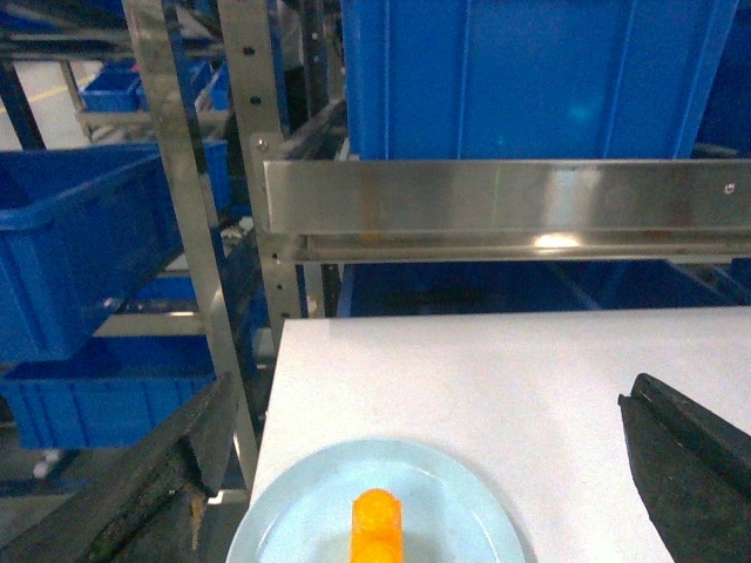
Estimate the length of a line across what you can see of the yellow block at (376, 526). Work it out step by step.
Physical span ≈ 3.0 cm
Edges: (351, 526), (401, 526)
Span in the image = 401 − 351 = 50 px
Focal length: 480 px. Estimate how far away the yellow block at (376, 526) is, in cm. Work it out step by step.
Depth = focal length × physical span ÷ span in the image = 480 × 3.0 ÷ 50 = 28.8 cm
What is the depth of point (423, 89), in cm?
40.3
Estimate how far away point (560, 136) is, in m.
0.42
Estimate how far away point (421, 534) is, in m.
0.32
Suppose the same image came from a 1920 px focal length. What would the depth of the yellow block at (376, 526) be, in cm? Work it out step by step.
Depth = focal length × physical span ÷ span in the image = 1920 × 3.0 ÷ 50 = 115.2 cm
